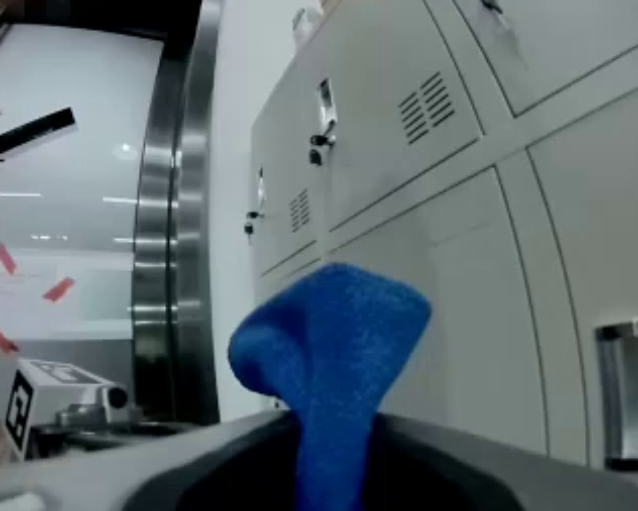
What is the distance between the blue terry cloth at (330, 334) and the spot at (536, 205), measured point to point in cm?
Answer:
21.6 cm
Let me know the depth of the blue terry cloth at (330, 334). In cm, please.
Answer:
9.5 cm
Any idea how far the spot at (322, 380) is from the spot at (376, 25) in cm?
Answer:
48.7 cm
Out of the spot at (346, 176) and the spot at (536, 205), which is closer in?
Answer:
The spot at (536, 205)
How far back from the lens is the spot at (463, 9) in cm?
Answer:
26.3 cm
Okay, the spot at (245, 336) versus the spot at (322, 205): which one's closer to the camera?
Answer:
The spot at (245, 336)
